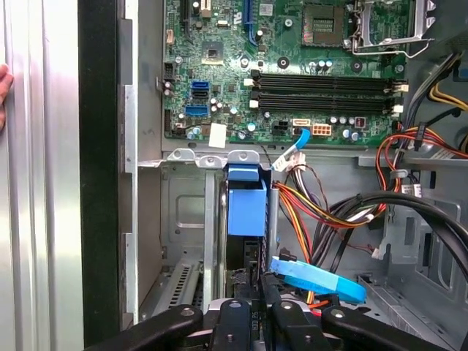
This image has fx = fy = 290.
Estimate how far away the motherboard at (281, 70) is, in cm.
29.7
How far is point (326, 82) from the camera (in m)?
0.292
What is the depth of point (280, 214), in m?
0.319
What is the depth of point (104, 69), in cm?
14.0
